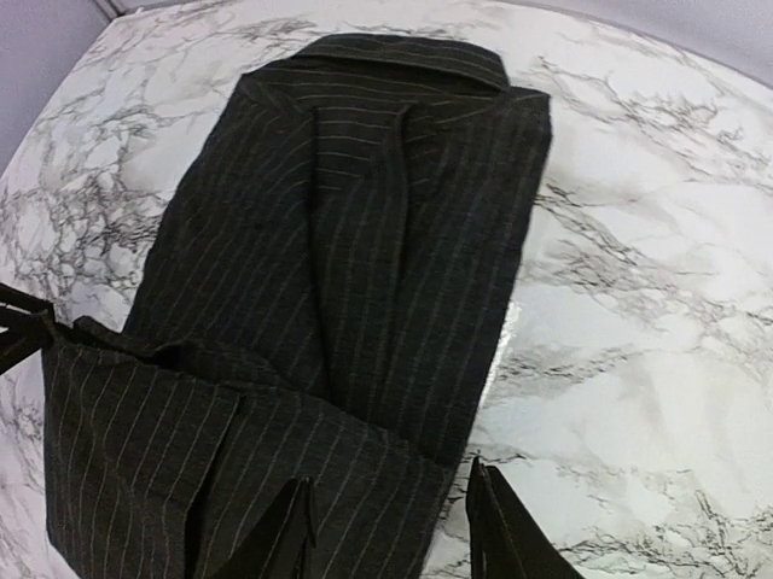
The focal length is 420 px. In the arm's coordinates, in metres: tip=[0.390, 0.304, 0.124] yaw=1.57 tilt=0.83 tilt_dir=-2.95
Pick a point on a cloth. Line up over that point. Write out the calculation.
Cloth: pixel (309, 334)
Going straight down, the gripper lands at: (421, 467)
Gap right in the image ≈ -0.054 m
Gap up in the image ≈ 0.065 m
Image right, in the arm's axes = (cos(yaw), sin(yaw)) = (cos(1.57), sin(1.57)) = (0.001, 1.000)
Image up, in the arm's axes = (-sin(yaw), cos(yaw)) = (-1.000, 0.001)
Move = gap right × image right + gap up × image up = -0.054 × (0.001, 1.000) + 0.065 × (-1.000, 0.001) = (-0.065, -0.054) m
Target = tip + move = (0.390, 0.304) + (-0.065, -0.054) = (0.325, 0.250) m
Distance to move = √((-0.065)² + (-0.054)²) = 0.085 m
Lined up to begin with (within 0.02 m)? 0.085 ≥ 0.02, so no
